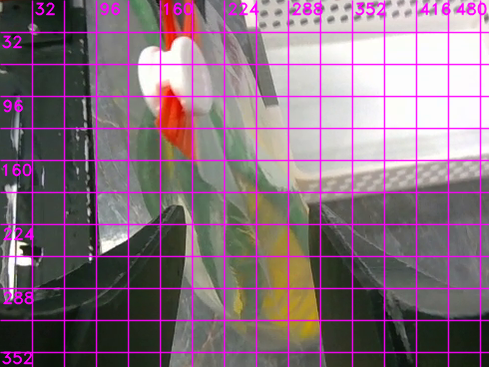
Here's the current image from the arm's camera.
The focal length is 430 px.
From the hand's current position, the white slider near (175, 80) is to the left.
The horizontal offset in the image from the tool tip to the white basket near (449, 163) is 157 mm to the right.
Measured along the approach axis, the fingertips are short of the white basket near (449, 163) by 132 mm.
